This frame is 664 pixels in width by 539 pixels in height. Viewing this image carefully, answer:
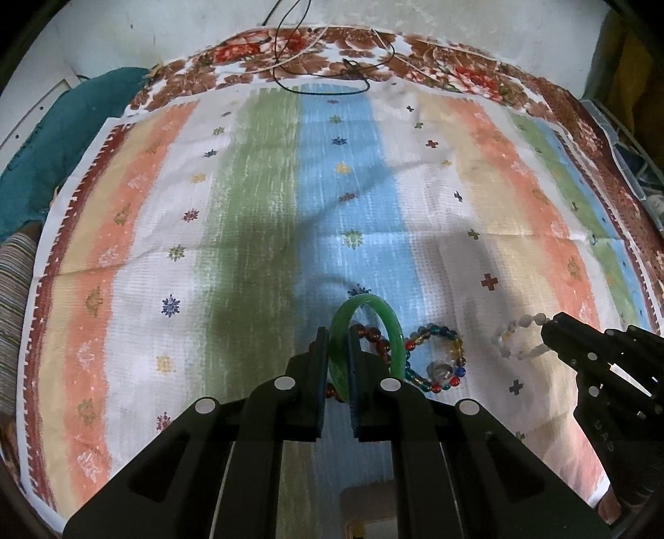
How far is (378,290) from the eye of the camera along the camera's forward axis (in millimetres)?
233

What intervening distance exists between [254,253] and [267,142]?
0.184m

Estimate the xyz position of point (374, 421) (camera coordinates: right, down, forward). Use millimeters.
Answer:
(11, 43, 64)

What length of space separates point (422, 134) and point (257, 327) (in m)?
0.364

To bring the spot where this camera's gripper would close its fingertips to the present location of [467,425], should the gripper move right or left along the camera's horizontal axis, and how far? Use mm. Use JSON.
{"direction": "right", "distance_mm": 36}

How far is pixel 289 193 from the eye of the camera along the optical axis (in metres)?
0.280

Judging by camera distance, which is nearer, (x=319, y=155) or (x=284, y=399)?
(x=284, y=399)

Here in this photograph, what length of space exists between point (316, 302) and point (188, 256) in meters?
0.145

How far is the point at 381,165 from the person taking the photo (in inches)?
12.10

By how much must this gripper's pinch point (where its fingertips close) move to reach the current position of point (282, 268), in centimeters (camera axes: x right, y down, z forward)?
(-5.1, -4.0, 10.8)

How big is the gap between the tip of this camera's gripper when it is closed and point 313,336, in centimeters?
8.7

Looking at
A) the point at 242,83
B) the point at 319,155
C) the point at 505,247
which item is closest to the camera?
the point at 505,247

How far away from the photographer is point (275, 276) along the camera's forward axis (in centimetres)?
23.5

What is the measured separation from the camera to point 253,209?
10.58 inches

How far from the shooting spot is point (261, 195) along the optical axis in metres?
0.277

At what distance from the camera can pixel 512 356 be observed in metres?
0.201

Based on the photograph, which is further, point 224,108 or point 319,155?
point 224,108

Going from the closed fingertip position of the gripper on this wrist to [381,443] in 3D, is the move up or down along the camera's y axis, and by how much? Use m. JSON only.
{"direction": "down", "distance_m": 0.104}

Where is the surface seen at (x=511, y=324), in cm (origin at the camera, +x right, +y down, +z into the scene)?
(18.2, 5.2, 21.6)

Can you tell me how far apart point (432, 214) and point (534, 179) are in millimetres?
276

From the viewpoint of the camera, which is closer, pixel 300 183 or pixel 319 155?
pixel 300 183

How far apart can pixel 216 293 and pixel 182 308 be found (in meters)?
0.039

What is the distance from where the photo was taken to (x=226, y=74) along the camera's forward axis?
43.8cm

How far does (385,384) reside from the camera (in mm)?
74

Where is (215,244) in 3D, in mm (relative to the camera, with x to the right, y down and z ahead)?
(-127, -30, 246)

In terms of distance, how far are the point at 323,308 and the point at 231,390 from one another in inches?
4.26

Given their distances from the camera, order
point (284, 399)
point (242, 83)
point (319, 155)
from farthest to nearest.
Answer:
point (242, 83) → point (319, 155) → point (284, 399)
